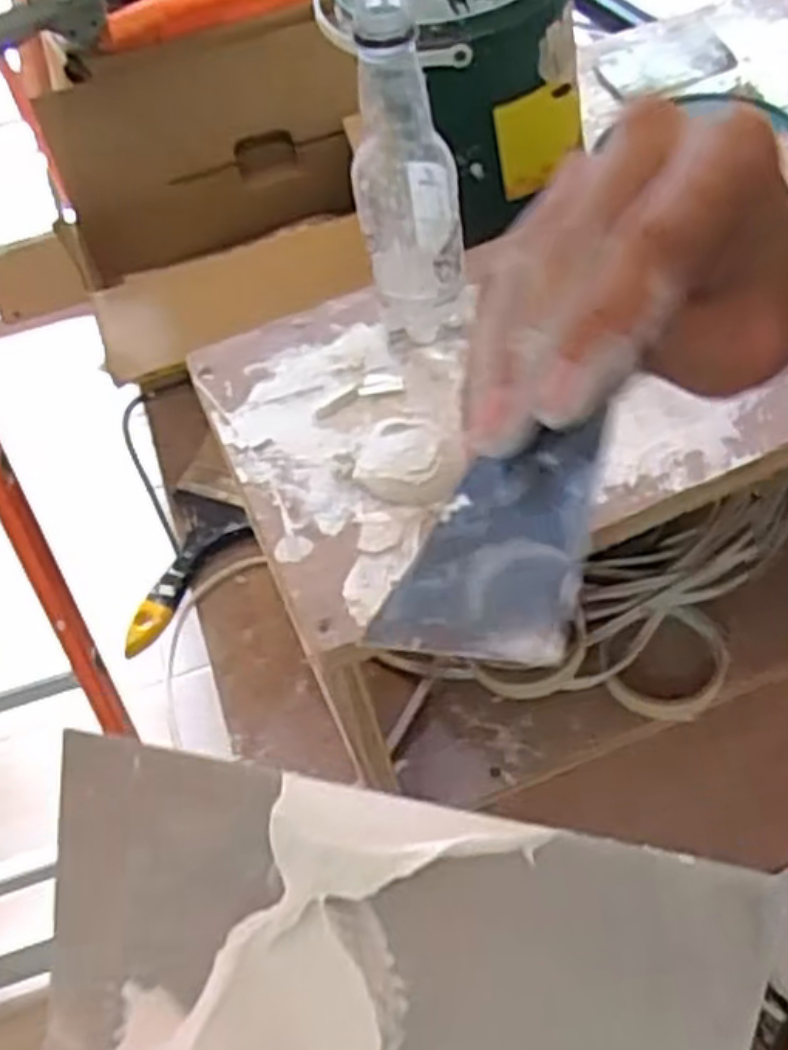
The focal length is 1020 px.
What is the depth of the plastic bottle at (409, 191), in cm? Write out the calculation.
Edges: (381, 0), (426, 348)
Real span ≈ 20.0 cm
Apparent span = √((426 − 381)² + (348 − 0)²) = 351 px
Distance = focal length × real span ÷ apparent span = 1020 × 20.0 ÷ 351 = 58.1 cm
